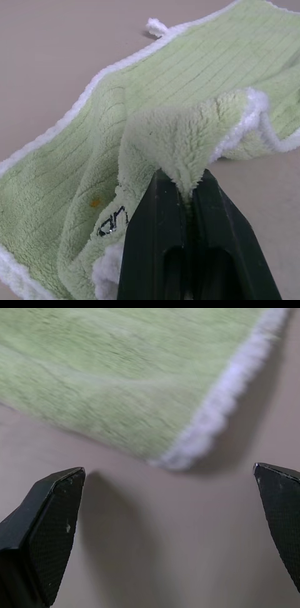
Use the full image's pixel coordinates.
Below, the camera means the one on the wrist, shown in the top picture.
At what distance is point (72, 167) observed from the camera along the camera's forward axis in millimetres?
137

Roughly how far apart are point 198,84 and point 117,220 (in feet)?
0.394

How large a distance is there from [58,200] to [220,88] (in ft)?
0.421

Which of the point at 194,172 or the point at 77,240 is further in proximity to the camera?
the point at 77,240

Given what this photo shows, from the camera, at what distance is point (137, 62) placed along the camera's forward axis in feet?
0.596

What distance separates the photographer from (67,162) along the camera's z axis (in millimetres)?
141

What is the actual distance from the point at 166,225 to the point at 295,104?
0.149 meters

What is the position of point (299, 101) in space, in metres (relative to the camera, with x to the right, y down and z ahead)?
(0.103, -0.034, 0.166)

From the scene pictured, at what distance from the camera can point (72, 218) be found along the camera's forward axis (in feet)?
0.368

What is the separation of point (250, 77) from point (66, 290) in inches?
6.73

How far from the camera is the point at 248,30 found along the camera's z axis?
21.6cm

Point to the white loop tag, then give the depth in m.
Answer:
(157, 26), 0.212 m

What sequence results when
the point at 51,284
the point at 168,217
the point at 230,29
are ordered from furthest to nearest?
the point at 230,29, the point at 51,284, the point at 168,217

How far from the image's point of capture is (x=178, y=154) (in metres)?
0.071

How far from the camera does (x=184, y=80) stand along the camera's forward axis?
0.581ft

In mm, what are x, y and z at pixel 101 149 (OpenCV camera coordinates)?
(-25, 0, 132)

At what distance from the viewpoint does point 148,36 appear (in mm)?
226

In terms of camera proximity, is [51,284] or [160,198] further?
[51,284]
